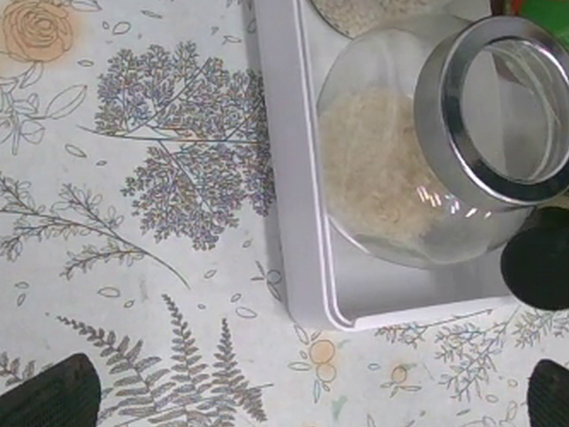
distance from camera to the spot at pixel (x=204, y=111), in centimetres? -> 33 cm
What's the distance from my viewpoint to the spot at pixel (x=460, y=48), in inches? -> 10 in
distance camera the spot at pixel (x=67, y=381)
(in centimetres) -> 13 cm
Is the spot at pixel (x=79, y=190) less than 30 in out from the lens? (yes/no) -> Yes
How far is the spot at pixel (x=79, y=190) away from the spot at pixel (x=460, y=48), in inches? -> 6 in
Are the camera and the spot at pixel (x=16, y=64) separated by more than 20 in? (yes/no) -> No
